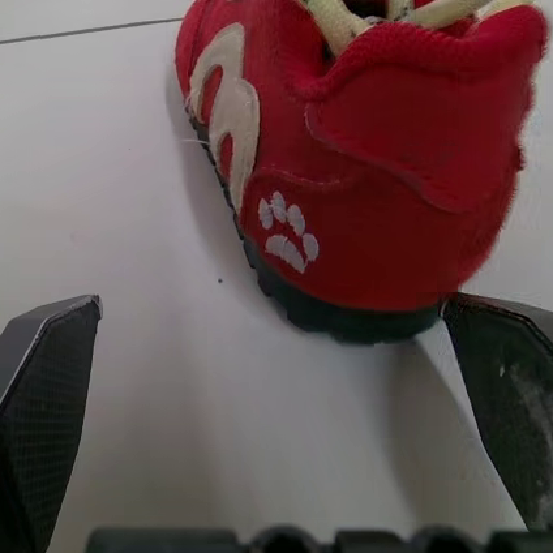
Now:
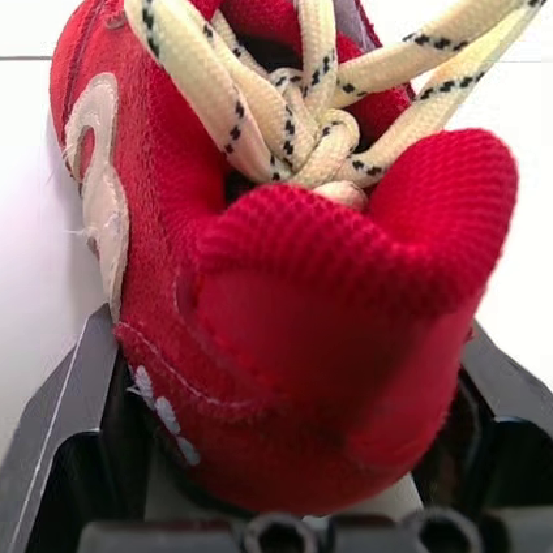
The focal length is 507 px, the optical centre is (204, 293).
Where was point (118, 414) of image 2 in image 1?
on the gripper
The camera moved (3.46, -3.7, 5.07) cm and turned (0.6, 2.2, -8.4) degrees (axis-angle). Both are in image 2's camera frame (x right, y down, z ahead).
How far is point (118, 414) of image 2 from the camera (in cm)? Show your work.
Same point in image 1: it moves with the camera, so can't triangulate
Depth by eye ≈ 6.8 cm
